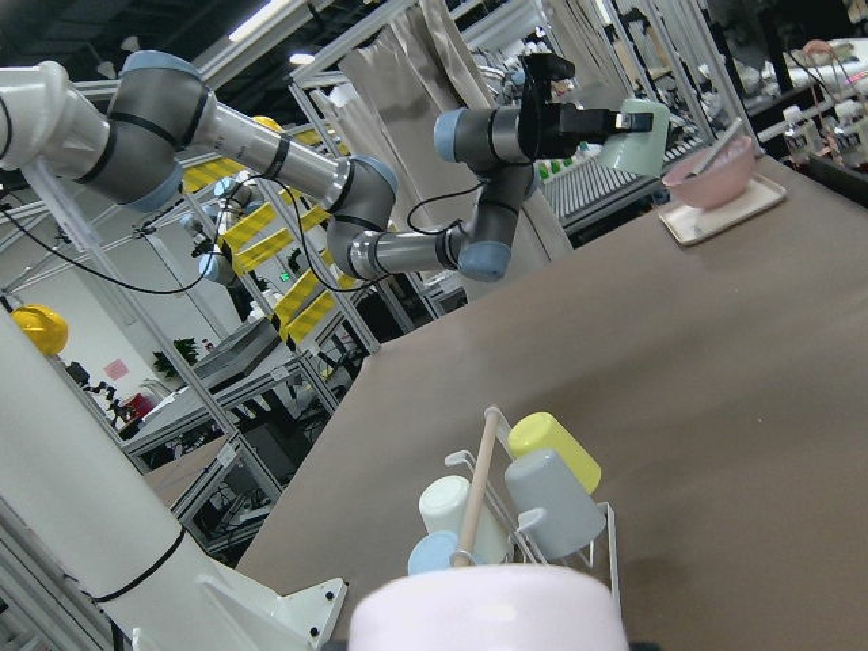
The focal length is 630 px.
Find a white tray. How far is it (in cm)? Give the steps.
Position in the image: (692, 224)
Edges: (668, 228), (784, 189)
Size in pixels = sqrt((784 - 668)^2 + (228 - 189)^2) = 122 px
Physical size ≈ 24.9 cm
Depth = focal length * physical size / size in pixels = 630 * 24.9 / 122 = 128.6 cm
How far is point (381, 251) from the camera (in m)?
1.11
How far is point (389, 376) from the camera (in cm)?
164.3
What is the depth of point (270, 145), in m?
1.09
